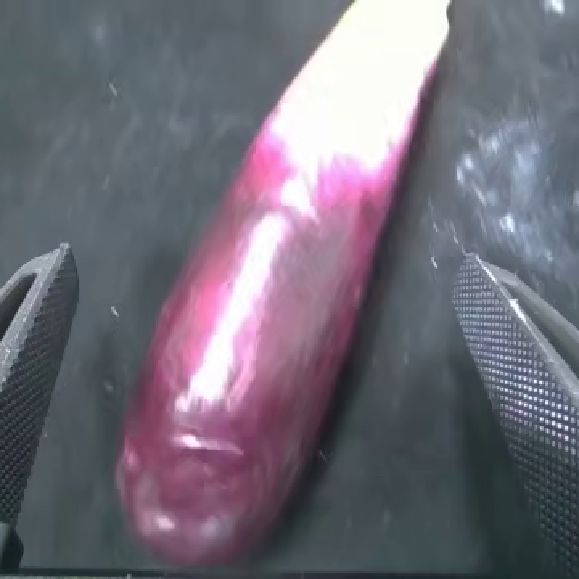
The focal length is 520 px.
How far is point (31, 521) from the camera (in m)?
0.14
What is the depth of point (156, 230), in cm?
15.2
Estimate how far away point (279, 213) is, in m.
0.11
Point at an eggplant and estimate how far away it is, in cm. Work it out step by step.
Pixel: (256, 354)
Opposite edges: (201, 244), (362, 298)
Size in pixels = √((362 - 201)² + (298 - 244)²) = 170 px
Real size ≈ 3.8 cm
Depth = focal length · real size / size in pixels = 520 · 3.8 / 170 = 11.6 cm
